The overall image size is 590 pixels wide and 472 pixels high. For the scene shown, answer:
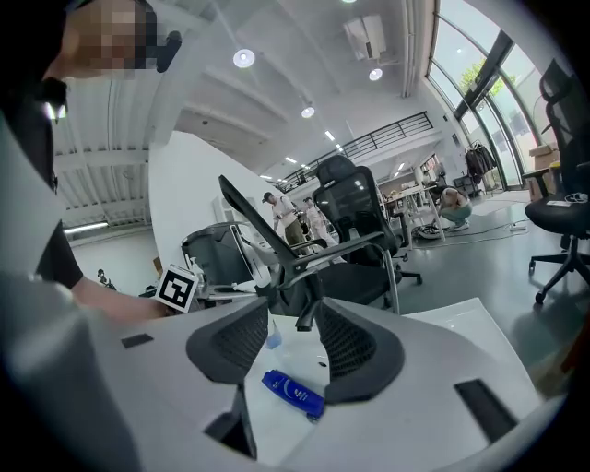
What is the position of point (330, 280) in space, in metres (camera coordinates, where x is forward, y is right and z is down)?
(0.667, 0.174, 0.247)

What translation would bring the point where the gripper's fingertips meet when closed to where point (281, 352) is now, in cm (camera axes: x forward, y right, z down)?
(16.3, -2.7, 23.5)

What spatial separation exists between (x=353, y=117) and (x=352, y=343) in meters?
6.745

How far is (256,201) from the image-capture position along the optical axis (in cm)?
344.7

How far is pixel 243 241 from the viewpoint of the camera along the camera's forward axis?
1434 millimetres

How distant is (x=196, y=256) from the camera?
1210 mm

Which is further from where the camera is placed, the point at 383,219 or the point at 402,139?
the point at 402,139

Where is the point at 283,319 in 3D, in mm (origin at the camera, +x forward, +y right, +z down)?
(398, -39, 278)

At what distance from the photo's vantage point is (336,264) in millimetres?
910

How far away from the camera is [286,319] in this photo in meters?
0.394

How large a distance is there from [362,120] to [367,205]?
5935mm

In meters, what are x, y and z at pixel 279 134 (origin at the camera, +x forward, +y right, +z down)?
(5.811, -0.756, -4.614)

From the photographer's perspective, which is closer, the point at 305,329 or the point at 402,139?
the point at 305,329

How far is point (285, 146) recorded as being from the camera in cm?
615.1

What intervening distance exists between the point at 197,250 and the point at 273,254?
758mm

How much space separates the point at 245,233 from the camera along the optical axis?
149.9cm

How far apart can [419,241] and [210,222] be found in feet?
11.743

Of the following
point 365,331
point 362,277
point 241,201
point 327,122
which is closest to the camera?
point 365,331

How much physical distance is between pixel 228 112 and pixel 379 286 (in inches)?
264.30

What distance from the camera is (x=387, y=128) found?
13.496 feet

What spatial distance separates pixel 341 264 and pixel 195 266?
922mm

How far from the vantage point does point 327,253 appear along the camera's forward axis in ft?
1.240

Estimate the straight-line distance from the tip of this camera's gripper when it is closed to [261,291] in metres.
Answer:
1.478

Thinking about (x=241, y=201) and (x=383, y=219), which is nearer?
(x=241, y=201)

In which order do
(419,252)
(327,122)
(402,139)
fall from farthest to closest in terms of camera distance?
(327,122) → (402,139) → (419,252)

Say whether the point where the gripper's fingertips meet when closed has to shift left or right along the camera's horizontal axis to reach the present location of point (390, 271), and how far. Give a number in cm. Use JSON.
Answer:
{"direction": "right", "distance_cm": 36.0}

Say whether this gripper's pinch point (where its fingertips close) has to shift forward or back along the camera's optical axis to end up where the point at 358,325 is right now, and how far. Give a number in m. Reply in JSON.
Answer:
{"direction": "back", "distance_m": 0.040}
